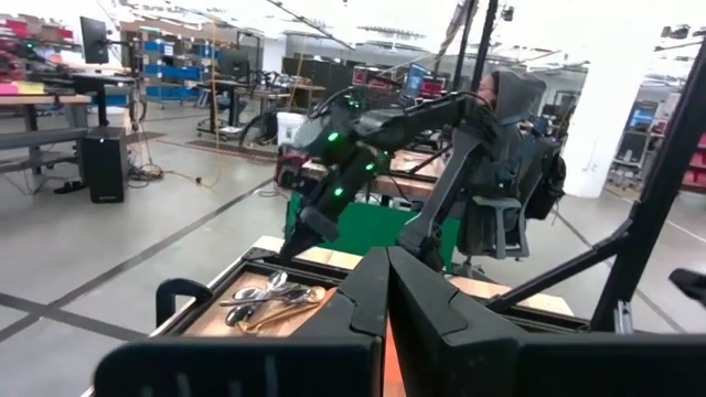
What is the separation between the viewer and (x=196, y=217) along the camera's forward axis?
3.156 metres

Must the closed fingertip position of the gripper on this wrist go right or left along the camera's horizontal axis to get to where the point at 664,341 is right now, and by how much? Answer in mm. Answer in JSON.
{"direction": "right", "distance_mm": 21}

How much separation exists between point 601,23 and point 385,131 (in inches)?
203.19

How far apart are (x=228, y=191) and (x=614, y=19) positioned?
4.922 meters

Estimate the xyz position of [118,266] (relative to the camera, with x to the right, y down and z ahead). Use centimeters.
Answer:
(-152.5, 41.9, 228.0)

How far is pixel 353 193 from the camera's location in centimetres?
53.7

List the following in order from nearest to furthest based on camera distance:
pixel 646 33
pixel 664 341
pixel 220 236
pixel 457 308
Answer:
1. pixel 664 341
2. pixel 457 308
3. pixel 220 236
4. pixel 646 33

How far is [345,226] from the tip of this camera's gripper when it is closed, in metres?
1.649

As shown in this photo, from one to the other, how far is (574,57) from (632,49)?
600mm

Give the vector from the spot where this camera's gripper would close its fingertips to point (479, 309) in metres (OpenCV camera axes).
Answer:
(0.013, 0.001, -0.043)

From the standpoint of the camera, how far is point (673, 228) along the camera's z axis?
4343mm

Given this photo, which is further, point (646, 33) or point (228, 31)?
point (228, 31)

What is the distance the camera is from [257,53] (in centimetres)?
496.2

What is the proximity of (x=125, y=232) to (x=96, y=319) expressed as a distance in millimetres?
1084

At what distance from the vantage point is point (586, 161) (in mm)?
4666

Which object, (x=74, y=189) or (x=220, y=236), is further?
(x=74, y=189)

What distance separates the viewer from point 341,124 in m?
0.504

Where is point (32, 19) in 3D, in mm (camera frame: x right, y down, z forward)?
(-3477, -1962, 3818)

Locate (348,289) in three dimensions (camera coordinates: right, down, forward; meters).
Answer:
(-0.002, 0.018, 0.075)

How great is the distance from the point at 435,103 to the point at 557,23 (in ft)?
16.132

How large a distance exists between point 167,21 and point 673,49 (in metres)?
6.584

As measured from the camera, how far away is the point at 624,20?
4179mm

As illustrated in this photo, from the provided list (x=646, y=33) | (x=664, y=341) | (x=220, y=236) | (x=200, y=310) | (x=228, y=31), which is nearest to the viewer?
(x=664, y=341)

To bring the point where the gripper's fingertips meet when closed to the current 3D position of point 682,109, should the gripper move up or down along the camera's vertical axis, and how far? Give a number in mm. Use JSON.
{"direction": "up", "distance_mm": 162}

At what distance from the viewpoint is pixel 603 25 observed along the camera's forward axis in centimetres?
425.7

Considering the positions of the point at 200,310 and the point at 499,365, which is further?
the point at 200,310

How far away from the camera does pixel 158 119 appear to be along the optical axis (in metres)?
5.776
